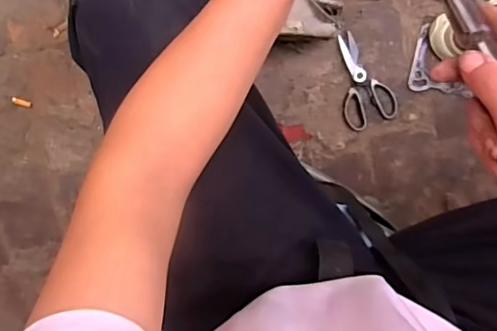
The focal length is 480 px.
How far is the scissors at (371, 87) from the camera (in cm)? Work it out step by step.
Edges: (349, 31), (356, 132)
Actual size across the line of sight ≈ 18.6 cm
Apparent size = √((356 - 349)² + (132 - 31)²) = 101 px
Distance from the camera = focal length · actual size / apparent size = 480 · 18.6 / 101 = 88.4 cm
